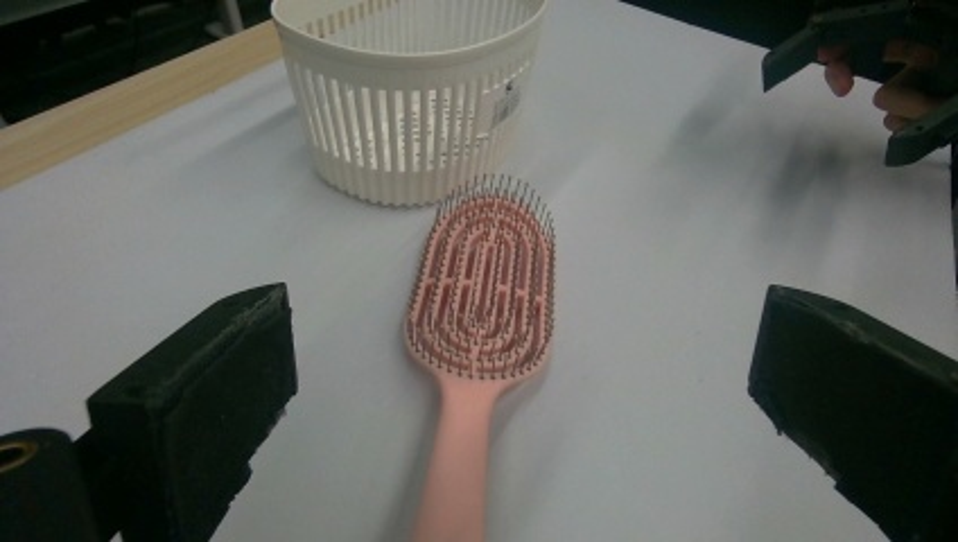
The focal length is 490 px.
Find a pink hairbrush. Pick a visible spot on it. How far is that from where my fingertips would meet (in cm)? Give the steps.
Where the fingertips would meet: pixel (520, 303), depth ≈ 11.4 cm
Pink hairbrush: pixel (480, 303), depth ≈ 24.9 cm
Forward = object depth - fingertip depth = 24.9 - 11.4 = 13.5 cm
Right of the fingertips ≈ -0.9 cm
Down from the fingertips ≈ 0.9 cm
Distance = sqrt(forward^2 + right^2 + down^2) = sqrt(13.5^2 + (-0.9)^2 + 0.9^2) = 13.6 cm
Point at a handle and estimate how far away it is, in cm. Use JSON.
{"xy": [450, 520], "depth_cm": 17.3}
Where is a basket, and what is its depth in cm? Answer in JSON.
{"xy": [407, 68], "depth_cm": 22.4}
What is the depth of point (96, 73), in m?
1.453
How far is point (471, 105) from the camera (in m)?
0.257
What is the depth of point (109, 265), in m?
0.258
